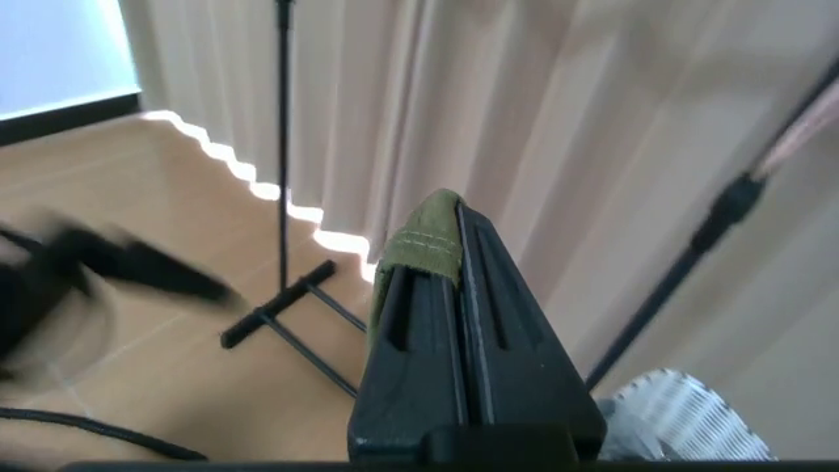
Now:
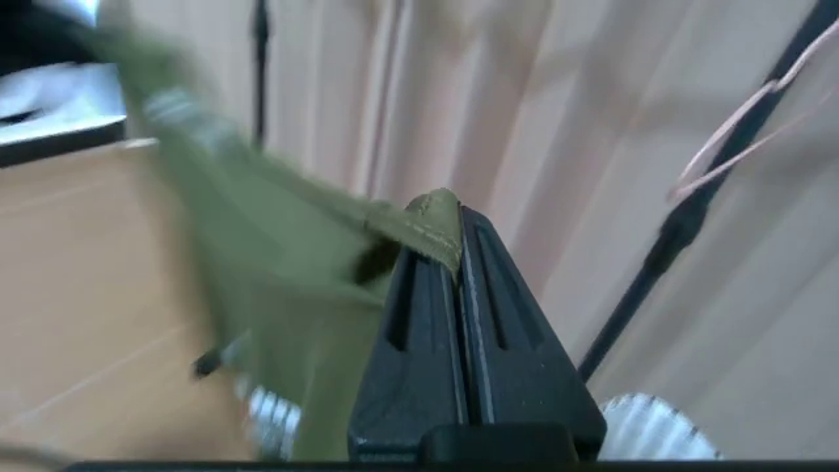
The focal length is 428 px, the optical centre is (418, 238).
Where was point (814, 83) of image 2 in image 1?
out of view
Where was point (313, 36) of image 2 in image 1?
[335, 4]
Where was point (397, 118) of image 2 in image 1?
[423, 89]
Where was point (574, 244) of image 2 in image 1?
[609, 217]
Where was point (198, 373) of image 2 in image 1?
[230, 348]
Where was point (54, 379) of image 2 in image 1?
[94, 355]
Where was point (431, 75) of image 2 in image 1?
[459, 42]
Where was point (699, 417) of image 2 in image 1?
[730, 395]
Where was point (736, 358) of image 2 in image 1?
[777, 333]
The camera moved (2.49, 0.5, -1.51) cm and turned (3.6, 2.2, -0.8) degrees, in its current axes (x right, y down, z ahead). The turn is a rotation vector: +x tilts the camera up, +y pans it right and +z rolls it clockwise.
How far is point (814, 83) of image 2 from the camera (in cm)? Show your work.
In image 1: out of view, so can't triangulate
Depth by eye ~ 56.6 cm
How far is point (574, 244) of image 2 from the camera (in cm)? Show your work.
In image 1: (609, 217)
Lens distortion: small
With the camera's turn undone = (609, 217) rotated by (-3.6, -2.2, 0.8) degrees = (590, 247)
Disparity in x = 590 - 574 = 16 px
Pixels from centre = 590 - 418 = 172 px
Depth = (focal length * move right - pixels from centre * move ahead) / disparity = (428 * 2.49 - 172 * (-1.51)) / 16 = (1065.72 - (-259.72)) / 16 = 1325.44 / 16 = 82.8 cm
